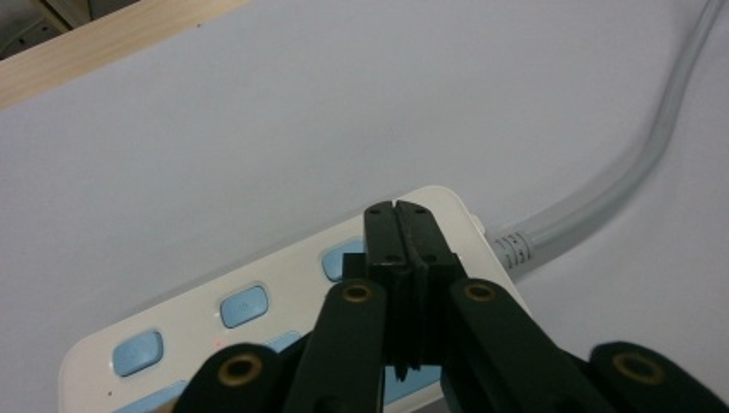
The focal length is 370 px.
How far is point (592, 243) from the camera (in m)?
0.162
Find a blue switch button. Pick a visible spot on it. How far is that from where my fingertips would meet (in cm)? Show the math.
Where the fingertips would meet: at (396, 231), depth: about 11.4 cm
Blue switch button: at (138, 353), depth: about 13.5 cm
Ahead = object depth - fingertip depth = 13.5 - 11.4 = 2.1 cm
Right of the fingertips: about -9.2 cm
Down from the fingertips: about 4.6 cm
Distance = sqrt(ahead^2 + right^2 + down^2) = sqrt(2.1^2 + (-9.2)^2 + 4.6^2) = 10.5 cm
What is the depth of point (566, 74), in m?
0.201
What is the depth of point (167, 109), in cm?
23.2
